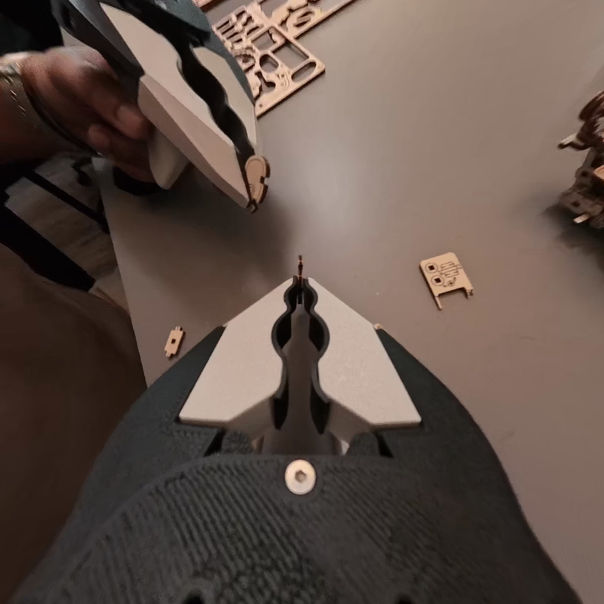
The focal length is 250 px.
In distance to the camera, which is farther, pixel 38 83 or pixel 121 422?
pixel 38 83

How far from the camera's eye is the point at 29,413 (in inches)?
6.06

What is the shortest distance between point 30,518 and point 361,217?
0.27 metres

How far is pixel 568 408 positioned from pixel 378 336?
0.12 m

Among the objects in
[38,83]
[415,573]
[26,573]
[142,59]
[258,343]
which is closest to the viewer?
[415,573]

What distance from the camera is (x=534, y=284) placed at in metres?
0.15

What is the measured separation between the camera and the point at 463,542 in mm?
42

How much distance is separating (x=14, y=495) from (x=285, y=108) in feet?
1.07

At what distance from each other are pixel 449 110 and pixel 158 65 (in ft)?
0.66

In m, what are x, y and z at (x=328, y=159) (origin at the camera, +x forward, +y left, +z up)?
(0.203, -0.021, 0.114)

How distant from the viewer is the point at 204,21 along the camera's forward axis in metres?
0.15

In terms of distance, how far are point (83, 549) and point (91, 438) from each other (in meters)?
0.17

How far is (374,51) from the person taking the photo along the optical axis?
0.23 m

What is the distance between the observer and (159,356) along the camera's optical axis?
0.578 feet

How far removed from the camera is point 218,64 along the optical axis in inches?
5.76

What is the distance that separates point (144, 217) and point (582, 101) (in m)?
0.34

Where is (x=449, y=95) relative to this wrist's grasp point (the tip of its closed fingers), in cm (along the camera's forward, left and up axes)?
(4.8, -11.6, 14.9)

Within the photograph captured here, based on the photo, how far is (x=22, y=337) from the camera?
0.17m

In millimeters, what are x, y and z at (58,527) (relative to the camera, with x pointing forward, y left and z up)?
(146, 140, -130)

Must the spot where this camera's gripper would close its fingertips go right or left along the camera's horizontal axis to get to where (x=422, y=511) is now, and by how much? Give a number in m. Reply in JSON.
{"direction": "right", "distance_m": 0.021}

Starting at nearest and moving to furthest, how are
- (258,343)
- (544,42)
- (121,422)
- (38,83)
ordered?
(121,422) → (258,343) → (38,83) → (544,42)

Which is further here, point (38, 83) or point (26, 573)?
point (38, 83)

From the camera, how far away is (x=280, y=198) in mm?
200

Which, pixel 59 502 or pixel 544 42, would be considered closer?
pixel 59 502

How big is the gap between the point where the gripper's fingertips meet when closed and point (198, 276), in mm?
87

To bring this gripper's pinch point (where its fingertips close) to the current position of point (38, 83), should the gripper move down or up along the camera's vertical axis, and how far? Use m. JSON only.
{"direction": "up", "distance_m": 0.126}

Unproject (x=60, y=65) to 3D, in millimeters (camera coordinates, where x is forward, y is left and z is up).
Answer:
(145, 138, 135)
